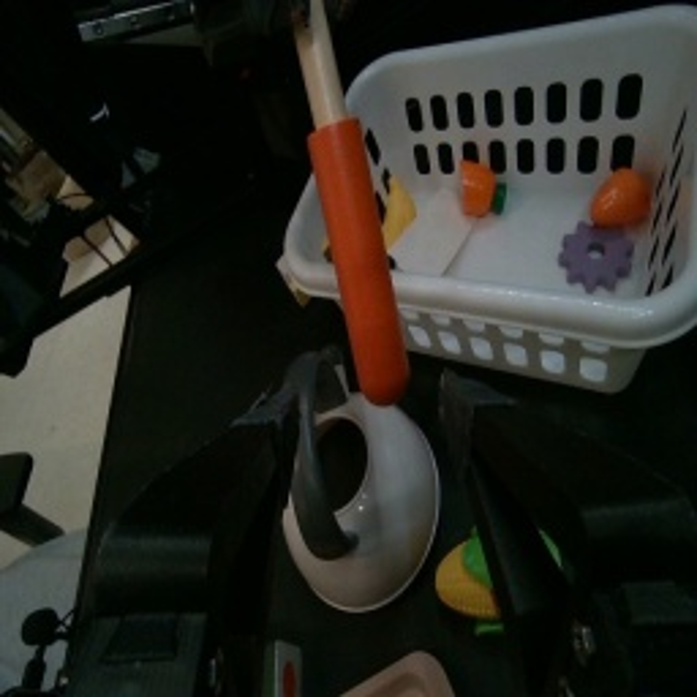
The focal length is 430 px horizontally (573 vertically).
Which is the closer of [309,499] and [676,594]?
[676,594]

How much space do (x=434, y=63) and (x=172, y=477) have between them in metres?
0.364

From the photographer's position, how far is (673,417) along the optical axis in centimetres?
28.0

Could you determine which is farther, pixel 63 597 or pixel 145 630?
pixel 63 597

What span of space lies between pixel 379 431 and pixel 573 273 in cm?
19.1

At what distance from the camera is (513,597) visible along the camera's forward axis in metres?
0.104

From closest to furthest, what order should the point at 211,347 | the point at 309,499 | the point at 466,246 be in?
the point at 309,499 < the point at 466,246 < the point at 211,347

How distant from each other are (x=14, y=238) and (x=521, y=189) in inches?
28.70

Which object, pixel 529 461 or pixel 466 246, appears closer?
pixel 529 461

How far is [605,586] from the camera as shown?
0.072 m

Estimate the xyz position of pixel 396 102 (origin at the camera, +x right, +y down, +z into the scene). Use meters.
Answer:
(0.043, -0.175, 0.407)

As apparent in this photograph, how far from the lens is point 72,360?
1859 millimetres

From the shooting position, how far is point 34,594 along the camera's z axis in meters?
0.627

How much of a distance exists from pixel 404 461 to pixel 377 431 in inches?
0.94

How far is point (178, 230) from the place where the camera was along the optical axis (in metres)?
0.621

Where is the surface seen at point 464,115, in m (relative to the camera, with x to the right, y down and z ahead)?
(0.106, -0.162, 0.398)

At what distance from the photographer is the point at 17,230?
66.4 cm

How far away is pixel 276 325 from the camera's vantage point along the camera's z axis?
0.469 m

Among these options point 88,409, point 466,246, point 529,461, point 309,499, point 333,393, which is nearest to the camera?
point 529,461

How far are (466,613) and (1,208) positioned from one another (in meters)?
0.765

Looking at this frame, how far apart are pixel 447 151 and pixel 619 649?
0.415 meters

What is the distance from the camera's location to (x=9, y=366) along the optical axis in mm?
639

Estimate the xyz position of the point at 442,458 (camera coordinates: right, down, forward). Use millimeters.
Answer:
(70, 65, 329)
